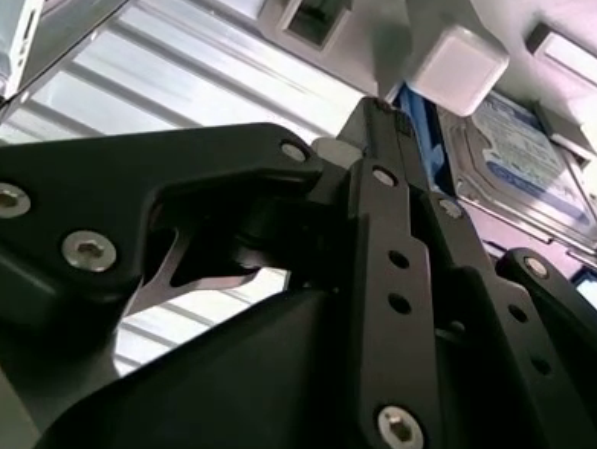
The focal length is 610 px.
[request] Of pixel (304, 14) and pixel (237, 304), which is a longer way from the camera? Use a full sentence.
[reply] Comparing pixel (304, 14) with pixel (237, 304), the object at greater depth is pixel (237, 304).
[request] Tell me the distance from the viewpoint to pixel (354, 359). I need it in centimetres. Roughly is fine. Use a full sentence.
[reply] Looking through the camera, pixel (354, 359) is about 7 cm away.
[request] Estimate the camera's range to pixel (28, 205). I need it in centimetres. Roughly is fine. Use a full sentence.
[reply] The distance between the lens and pixel (28, 205) is 8 cm.
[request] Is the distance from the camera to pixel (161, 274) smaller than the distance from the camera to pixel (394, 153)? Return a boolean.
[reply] True
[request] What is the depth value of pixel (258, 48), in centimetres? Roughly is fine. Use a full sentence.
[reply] The estimated depth of pixel (258, 48) from the camera is 36 cm.
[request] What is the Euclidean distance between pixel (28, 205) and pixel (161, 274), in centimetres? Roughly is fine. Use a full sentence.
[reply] Measured point to point, pixel (28, 205) and pixel (161, 274) are 3 cm apart.
